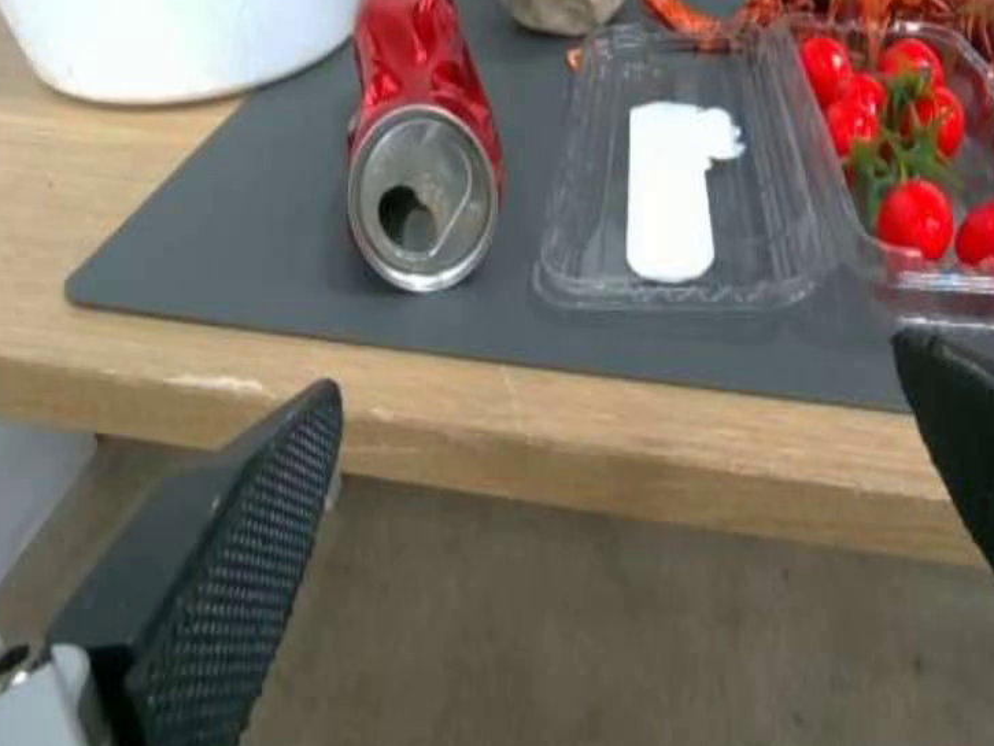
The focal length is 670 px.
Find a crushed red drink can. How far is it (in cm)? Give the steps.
Location: (422, 139)
Endpoints: (350, 128), (496, 132)
Apparent size = √((496 − 350)² + (132 − 128)²) = 146 px
Physical size ≈ 5.1 cm
Depth = focal length × physical size ÷ apparent size = 670 × 5.1 ÷ 146 = 23.4 cm
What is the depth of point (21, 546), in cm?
108.1
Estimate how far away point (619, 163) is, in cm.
31.3
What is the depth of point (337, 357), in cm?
23.1
